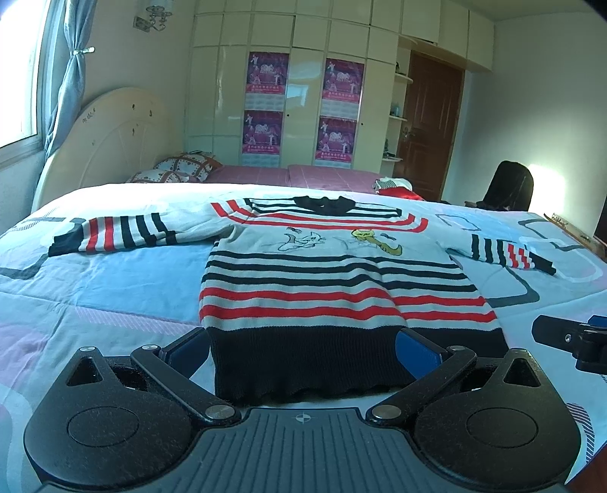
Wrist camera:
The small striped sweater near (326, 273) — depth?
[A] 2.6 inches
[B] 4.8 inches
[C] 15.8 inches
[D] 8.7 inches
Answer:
C
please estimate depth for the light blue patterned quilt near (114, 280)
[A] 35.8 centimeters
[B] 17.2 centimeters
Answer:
A
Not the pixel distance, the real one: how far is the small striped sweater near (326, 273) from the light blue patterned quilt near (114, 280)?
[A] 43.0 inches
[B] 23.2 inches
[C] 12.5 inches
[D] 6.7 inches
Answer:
C
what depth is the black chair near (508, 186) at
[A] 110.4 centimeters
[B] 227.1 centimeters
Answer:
B
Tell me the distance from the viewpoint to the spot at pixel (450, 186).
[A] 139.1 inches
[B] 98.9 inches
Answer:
A
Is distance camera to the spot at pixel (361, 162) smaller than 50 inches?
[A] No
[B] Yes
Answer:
A
